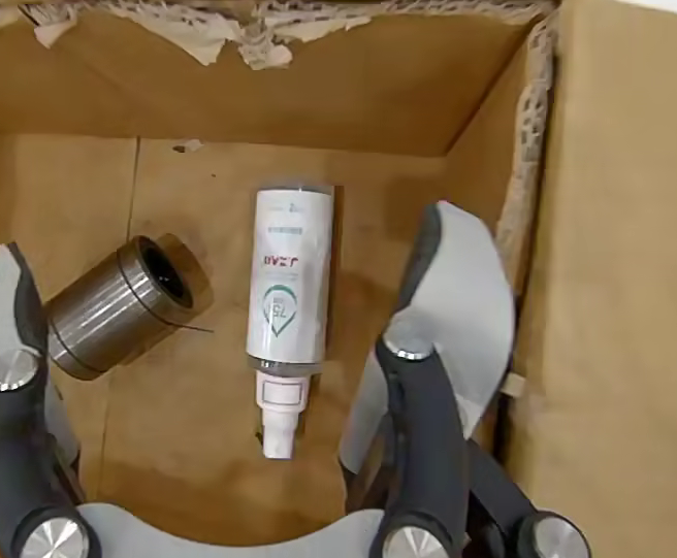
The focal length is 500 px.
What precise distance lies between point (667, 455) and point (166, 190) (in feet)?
0.85

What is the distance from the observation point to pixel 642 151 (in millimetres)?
115

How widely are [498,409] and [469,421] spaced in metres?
0.04

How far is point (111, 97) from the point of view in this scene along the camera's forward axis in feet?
0.66

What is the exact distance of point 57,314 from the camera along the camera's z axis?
24.0 cm

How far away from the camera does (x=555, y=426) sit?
117 millimetres

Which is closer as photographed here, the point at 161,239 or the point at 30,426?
the point at 30,426

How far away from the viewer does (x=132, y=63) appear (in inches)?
6.32

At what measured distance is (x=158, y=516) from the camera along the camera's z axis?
0.29m

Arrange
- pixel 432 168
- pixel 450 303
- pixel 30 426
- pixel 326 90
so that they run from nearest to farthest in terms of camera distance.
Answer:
1. pixel 30 426
2. pixel 450 303
3. pixel 326 90
4. pixel 432 168

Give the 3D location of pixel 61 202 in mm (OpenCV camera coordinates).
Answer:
(-176, -45, 287)

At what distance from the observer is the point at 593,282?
11.5 centimetres

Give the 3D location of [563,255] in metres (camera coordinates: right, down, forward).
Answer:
(0.047, -0.005, 0.114)

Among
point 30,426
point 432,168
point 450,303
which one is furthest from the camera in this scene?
point 432,168

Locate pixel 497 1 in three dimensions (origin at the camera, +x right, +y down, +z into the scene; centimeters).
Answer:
(3.7, -6.5, 11.6)

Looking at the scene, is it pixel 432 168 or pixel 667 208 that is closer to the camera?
pixel 667 208

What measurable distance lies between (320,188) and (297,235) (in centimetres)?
2.8

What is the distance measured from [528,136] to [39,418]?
0.11 m

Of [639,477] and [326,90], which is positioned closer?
[639,477]

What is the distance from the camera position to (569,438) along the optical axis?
11.7 centimetres

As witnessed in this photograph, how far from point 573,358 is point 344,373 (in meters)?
0.18

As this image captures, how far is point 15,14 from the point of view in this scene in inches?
5.05

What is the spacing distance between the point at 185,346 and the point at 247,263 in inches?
2.43
